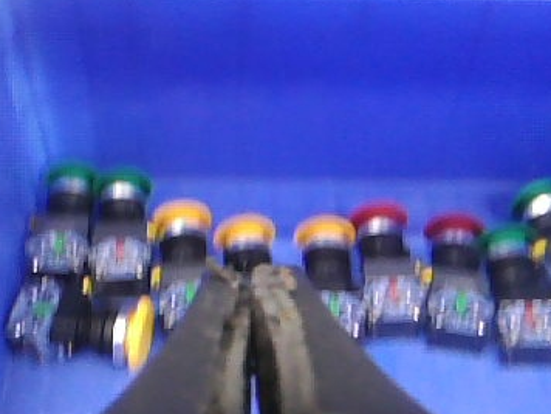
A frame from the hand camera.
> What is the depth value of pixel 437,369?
44.9 centimetres
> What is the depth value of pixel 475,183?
53.5 centimetres
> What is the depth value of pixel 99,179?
47.7 centimetres
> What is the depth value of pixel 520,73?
46.2 centimetres
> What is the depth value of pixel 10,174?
42.1 centimetres
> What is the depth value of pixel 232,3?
41.2 centimetres
